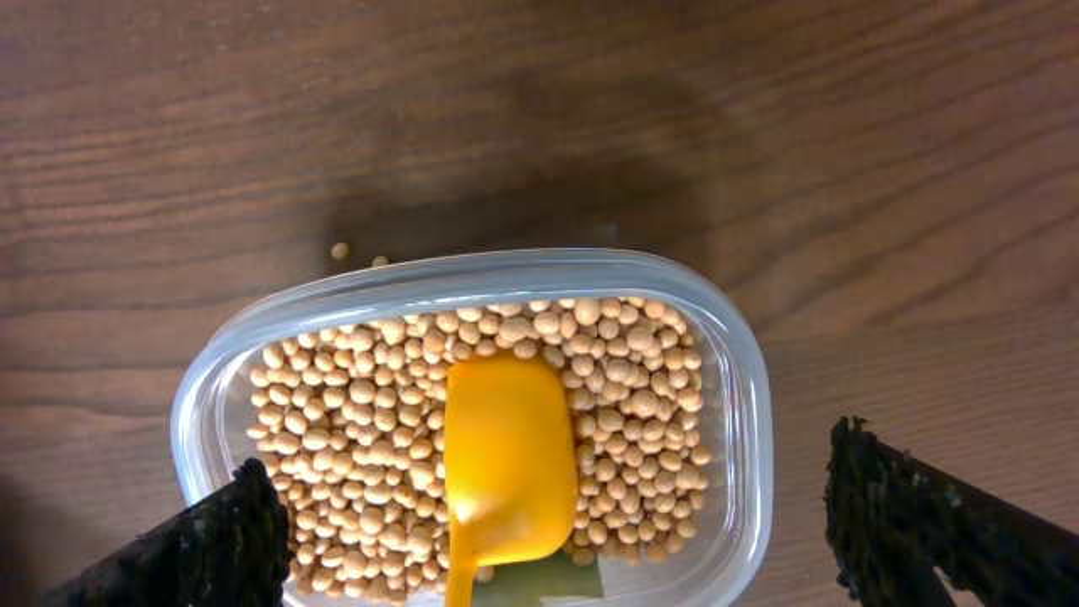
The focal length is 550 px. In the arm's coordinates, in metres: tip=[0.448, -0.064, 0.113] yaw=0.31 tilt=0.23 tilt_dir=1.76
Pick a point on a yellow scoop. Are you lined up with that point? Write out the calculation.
Yellow scoop: pixel (511, 469)
Where the gripper would land: (528, 376)
Offset right in the image ≈ -0.005 m
Offset up in the image ≈ -0.025 m
Image right, in the arm's axes = (cos(yaw), sin(yaw)) = (cos(0.31), sin(0.31)) = (0.952, 0.305)
Image up, in the arm's axes = (-sin(yaw), cos(yaw)) = (-0.305, 0.952)
Move = offset right × image right + offset up × image up = -0.005 × (0.952, 0.305) + (-0.025) × (-0.305, 0.952) = (0.003, -0.025) m
Goal = tip + move = (0.448, -0.064) + (0.003, -0.025) = (0.451, -0.089) m
Length of the move = √(0.003² + (-0.025)²) = 0.025 m
Lined up (within 0.02 m)? 0.025 ≥ 0.02, so no
